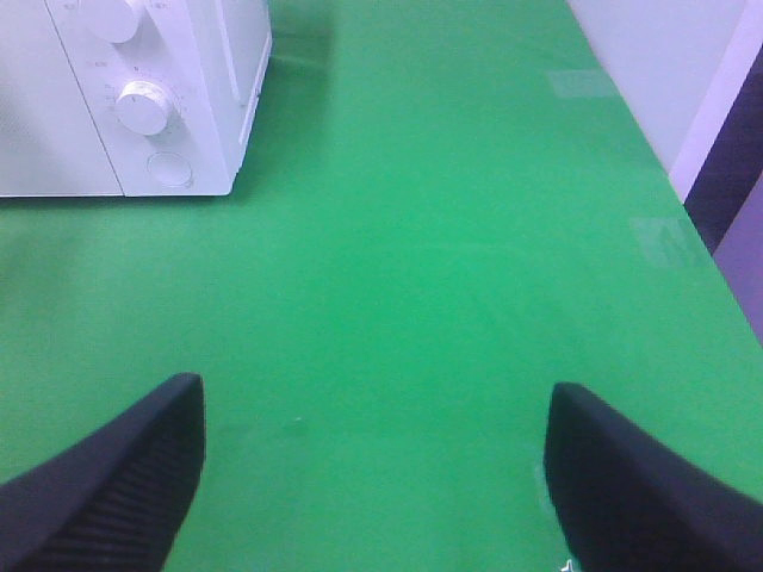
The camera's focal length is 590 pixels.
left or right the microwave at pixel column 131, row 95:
left
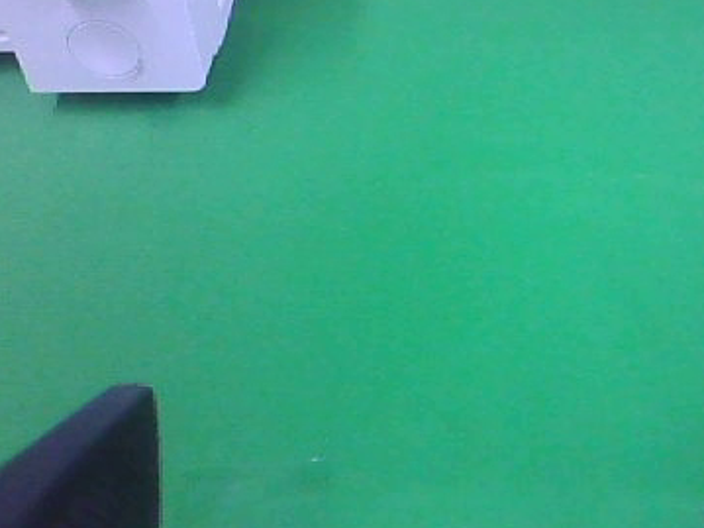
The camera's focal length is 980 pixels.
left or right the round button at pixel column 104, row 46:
left
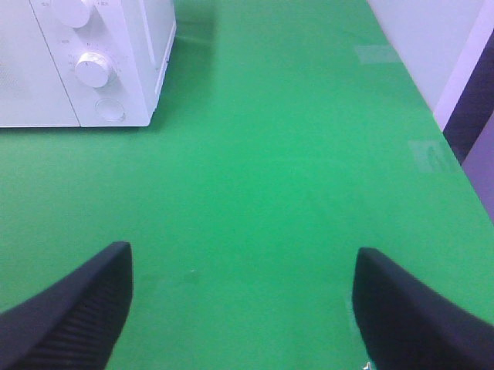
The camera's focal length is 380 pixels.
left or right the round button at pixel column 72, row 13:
left
